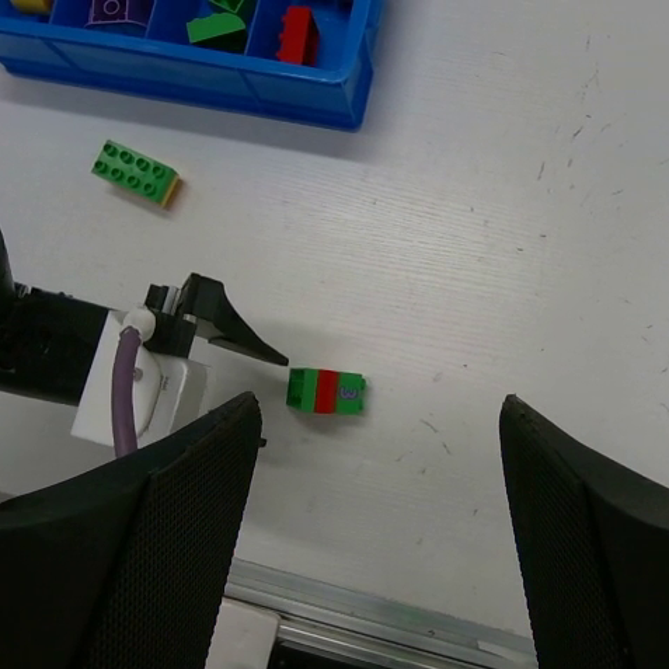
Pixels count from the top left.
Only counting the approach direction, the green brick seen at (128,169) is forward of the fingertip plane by 0.317 m.
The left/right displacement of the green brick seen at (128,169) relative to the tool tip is 0.223 m left.
